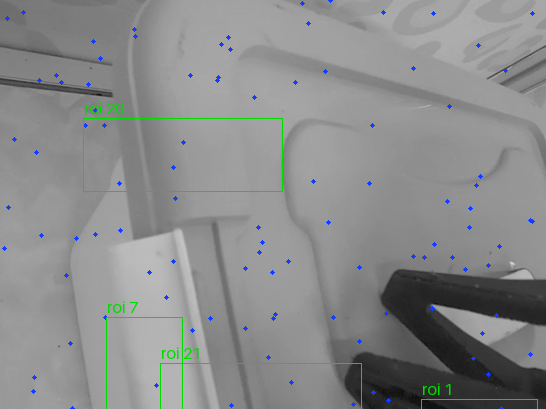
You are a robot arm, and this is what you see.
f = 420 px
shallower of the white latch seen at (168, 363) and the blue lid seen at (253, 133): The white latch.
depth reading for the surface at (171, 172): 4.1 in.
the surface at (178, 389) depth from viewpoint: 3.5 in.
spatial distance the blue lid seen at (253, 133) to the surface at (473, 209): 5.6 in.
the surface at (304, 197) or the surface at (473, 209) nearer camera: The surface at (304, 197).
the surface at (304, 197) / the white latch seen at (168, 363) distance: 2.6 in.
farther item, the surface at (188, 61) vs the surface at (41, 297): The surface at (41, 297).
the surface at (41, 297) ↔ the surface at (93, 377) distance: 2.1 in.
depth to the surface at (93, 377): 8.7 in.
